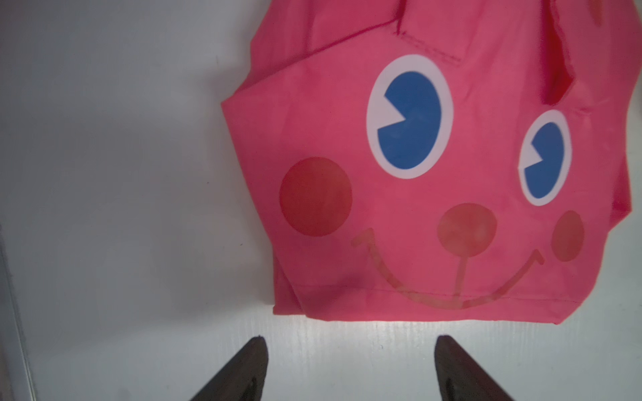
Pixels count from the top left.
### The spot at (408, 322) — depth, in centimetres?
15.4 cm

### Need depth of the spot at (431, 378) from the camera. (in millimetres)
163 mm

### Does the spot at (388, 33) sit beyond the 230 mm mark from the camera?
No

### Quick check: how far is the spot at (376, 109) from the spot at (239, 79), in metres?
0.073 m

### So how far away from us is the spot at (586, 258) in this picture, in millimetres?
179 mm

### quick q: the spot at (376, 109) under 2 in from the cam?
No

